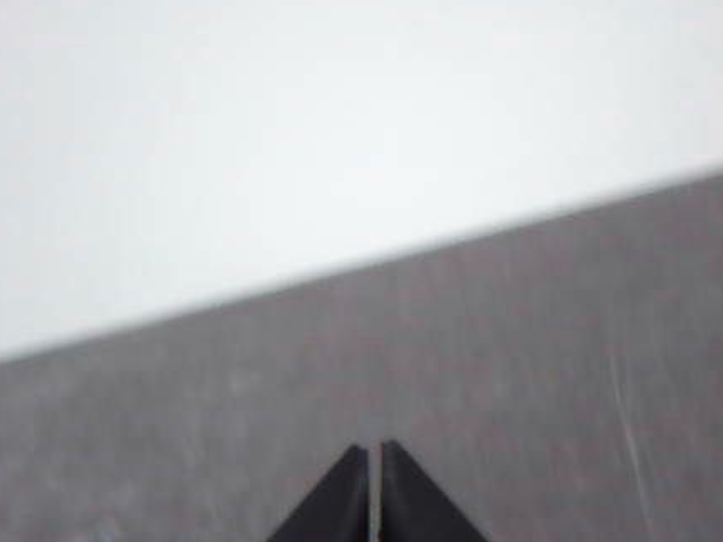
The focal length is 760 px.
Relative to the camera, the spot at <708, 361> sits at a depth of 17.9 in.
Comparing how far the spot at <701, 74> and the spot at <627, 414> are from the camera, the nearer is the spot at <627, 414>.
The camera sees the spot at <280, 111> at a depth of 27.8 in.
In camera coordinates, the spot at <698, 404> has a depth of 16.5 in.
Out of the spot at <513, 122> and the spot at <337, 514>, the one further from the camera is the spot at <513, 122>.
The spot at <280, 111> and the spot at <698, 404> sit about 17.6 in from each other.
